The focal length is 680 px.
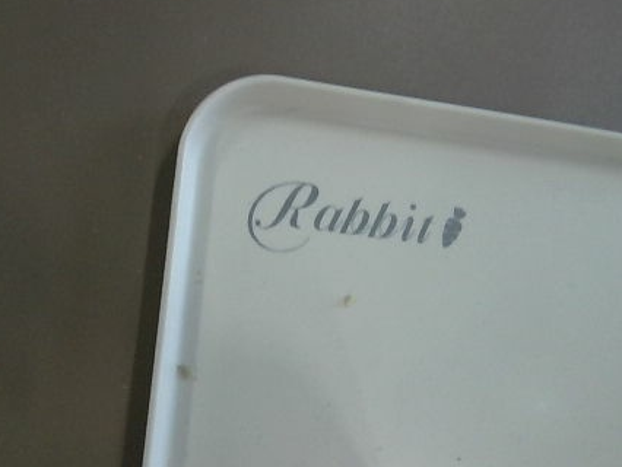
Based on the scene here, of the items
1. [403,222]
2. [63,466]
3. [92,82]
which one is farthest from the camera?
[403,222]

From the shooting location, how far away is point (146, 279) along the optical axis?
0.242 metres

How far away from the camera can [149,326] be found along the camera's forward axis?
24.0cm

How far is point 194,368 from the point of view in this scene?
0.790 ft

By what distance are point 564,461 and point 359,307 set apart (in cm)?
10.2

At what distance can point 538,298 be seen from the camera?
281 millimetres

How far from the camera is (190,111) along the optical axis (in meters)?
0.256

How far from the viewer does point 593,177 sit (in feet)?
0.973

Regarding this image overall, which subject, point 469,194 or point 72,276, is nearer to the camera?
point 72,276

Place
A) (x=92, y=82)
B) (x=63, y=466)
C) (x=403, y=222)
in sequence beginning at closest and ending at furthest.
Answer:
1. (x=63, y=466)
2. (x=92, y=82)
3. (x=403, y=222)

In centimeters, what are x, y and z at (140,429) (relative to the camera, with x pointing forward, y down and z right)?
(23.4, 6.9, -5.9)

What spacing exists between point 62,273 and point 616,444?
226mm

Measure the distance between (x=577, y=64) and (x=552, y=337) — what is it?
12.0 cm

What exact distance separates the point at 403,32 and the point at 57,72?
0.140 m

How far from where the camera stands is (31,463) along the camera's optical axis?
8.80 inches

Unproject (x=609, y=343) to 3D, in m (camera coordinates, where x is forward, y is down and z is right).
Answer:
(0.287, 0.045, 0.121)

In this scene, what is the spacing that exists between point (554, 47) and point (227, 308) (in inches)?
7.21

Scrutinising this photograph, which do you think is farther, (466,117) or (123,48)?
(466,117)

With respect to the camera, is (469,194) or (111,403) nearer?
(111,403)

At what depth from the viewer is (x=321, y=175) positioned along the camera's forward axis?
0.265 metres

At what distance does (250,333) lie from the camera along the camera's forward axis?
0.814 feet

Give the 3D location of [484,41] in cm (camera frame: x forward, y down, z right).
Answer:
(29.4, -8.2, 7.3)

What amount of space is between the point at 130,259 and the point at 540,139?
17.4 cm
